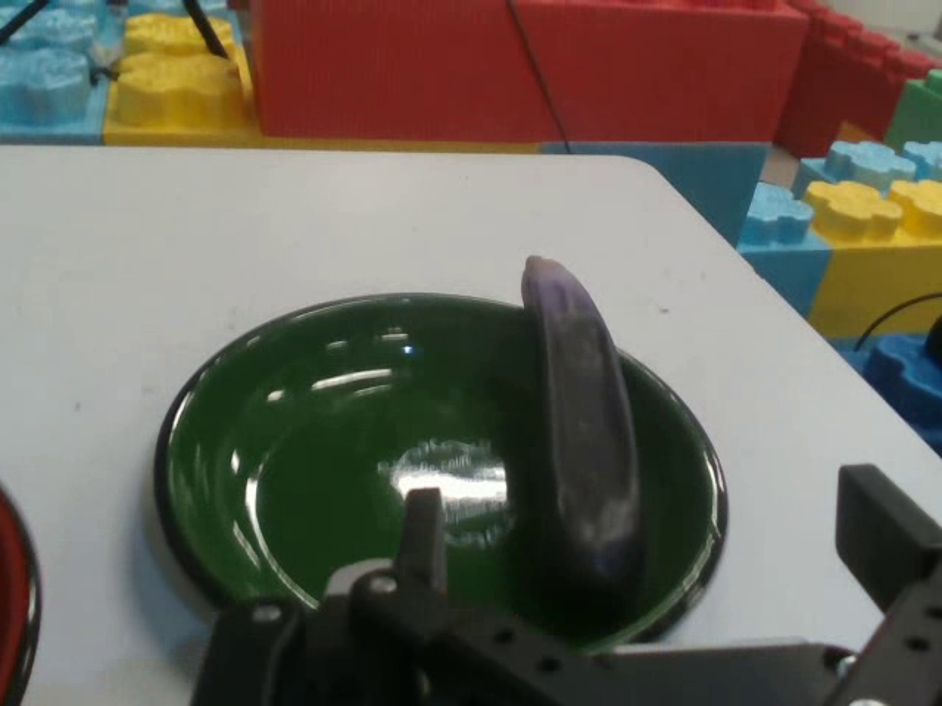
Operator: Grasp planning: width of the eggplant at (583, 428)?
Robot: 3.6 centimeters.
Operator: i need the depth for the eggplant at (583, 428)
Robot: 35.3 centimeters.
Operator: The green plate at (295, 455) — depth?
Robot: 37.7 centimeters.
